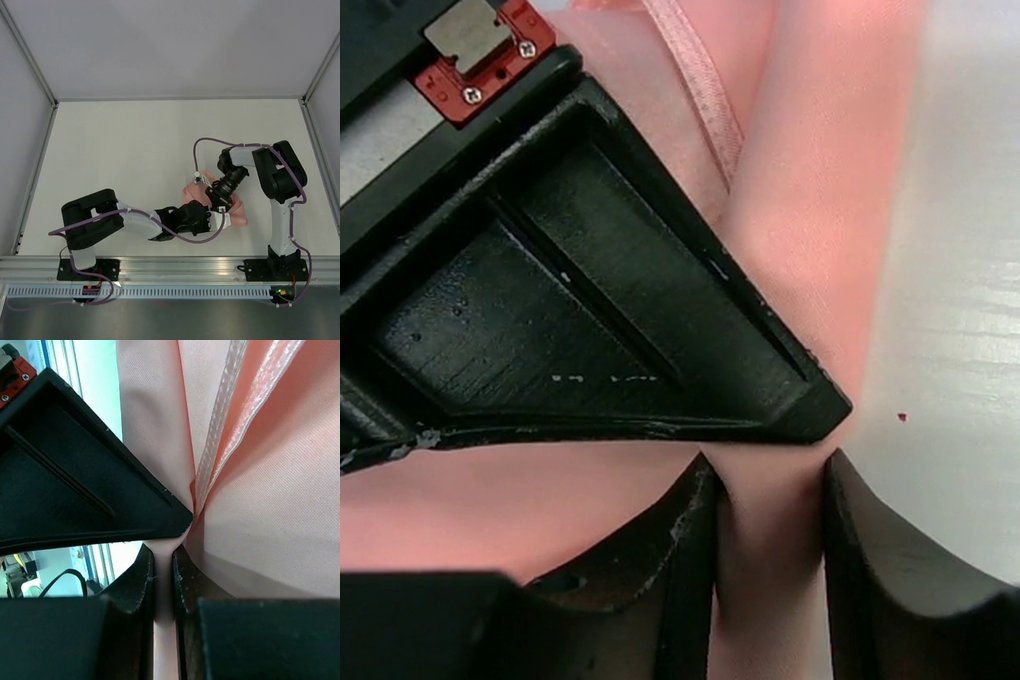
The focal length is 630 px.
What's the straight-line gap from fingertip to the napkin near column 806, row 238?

2.1 inches

